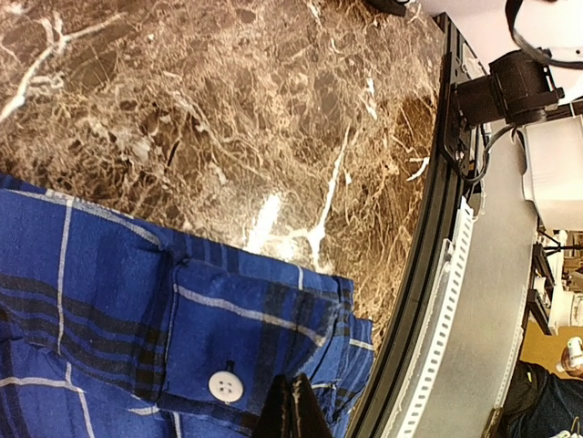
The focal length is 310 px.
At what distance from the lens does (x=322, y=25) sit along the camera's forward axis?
0.811ft

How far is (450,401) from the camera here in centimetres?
33.6

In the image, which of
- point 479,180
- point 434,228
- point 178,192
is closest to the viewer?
point 178,192

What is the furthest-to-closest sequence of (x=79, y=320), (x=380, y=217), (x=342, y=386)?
1. (x=380, y=217)
2. (x=342, y=386)
3. (x=79, y=320)

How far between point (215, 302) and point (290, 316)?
0.03 metres

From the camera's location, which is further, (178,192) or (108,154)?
(178,192)

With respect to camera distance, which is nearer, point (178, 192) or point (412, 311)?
point (178, 192)

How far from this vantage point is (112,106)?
6.06 inches

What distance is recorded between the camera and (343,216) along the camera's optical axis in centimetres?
24.1

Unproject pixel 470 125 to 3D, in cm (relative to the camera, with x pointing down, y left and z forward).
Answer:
(-12.7, -25.2, 35.6)

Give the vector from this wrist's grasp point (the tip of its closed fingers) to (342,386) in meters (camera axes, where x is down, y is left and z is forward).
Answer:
(0.065, -0.040, 0.108)

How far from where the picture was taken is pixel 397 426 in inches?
10.61

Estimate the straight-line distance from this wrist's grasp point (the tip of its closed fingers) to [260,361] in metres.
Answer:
0.02

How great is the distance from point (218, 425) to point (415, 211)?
0.26 m

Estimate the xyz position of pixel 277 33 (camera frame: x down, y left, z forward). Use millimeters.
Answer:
(-149, 5, 219)

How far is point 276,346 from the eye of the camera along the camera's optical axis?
0.11 m

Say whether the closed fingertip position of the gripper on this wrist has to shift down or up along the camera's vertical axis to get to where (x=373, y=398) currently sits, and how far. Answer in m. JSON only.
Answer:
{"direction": "down", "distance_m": 0.112}

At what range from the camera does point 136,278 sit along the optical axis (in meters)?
0.12

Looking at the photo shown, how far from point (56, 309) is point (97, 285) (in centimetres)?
2.4

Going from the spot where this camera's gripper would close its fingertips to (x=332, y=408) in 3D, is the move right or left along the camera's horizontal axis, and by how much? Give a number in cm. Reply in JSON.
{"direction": "right", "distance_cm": 3.2}

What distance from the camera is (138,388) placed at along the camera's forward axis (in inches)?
4.64

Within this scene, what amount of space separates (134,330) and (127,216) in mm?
66

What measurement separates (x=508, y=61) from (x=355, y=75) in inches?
7.67

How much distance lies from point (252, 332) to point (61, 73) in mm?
175

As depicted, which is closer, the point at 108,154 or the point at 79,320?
the point at 79,320

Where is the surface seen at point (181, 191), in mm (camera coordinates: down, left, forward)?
(-17, 59, 175)

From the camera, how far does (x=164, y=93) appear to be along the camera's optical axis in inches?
6.74
